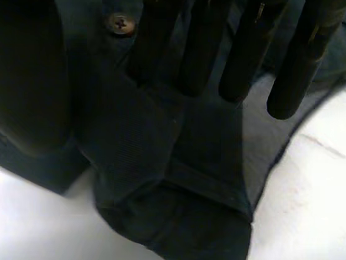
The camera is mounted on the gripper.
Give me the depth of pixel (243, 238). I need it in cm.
The depth is 15.0 cm.
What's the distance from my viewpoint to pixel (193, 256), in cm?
Pixel (193, 256) sits about 14.3 cm away.
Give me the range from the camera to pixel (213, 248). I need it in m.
It's 0.144 m away.
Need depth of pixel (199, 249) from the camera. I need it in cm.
That's 14.3 cm.
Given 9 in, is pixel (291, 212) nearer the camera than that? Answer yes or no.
yes
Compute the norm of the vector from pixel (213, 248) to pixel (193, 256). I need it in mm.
Best guess: 9 mm.
